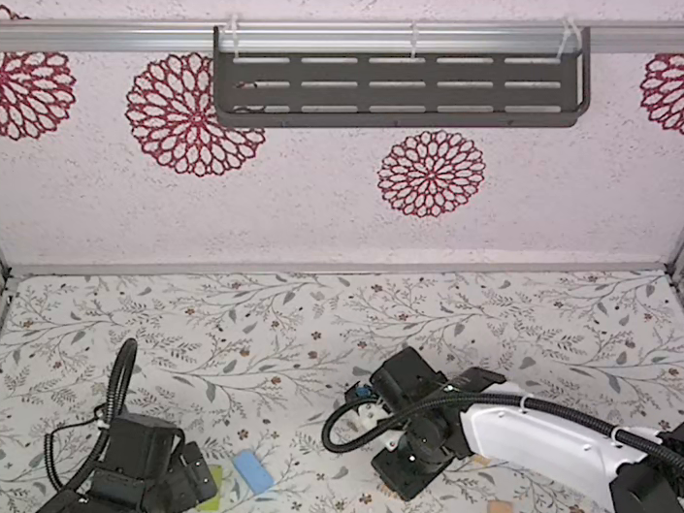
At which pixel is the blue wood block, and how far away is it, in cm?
(256, 474), 98.3 cm
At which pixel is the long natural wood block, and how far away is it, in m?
(500, 512), 0.948 m
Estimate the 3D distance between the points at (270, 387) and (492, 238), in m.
0.483
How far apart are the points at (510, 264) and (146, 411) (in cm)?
67.6
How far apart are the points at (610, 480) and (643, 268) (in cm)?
83.8
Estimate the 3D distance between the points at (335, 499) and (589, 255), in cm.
66.1
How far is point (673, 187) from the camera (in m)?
1.167
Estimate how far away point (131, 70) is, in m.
1.005
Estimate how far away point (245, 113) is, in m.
1.054
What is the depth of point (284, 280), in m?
1.231
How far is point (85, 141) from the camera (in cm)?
108.4
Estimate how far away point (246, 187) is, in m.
1.159
